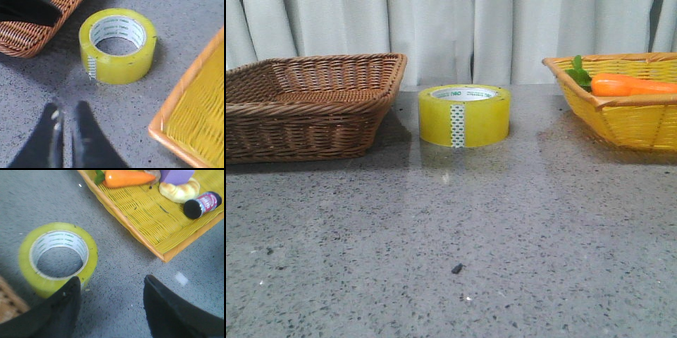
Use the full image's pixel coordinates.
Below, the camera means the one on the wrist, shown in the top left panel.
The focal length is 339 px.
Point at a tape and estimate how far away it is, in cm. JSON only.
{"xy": [118, 63], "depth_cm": 46.6}
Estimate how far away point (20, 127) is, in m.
0.47
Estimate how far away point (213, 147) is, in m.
0.41
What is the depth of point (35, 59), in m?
0.54
